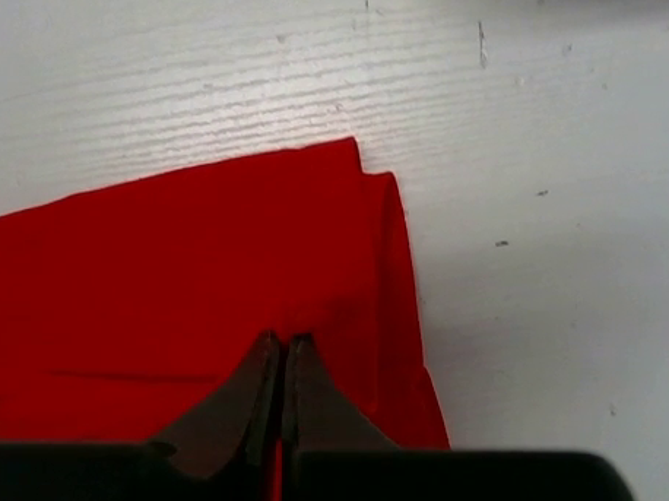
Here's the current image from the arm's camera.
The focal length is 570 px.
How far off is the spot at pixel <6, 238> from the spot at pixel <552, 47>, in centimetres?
21.0

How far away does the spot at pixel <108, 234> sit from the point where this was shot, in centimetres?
21.0

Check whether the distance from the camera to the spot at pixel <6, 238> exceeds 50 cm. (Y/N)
N

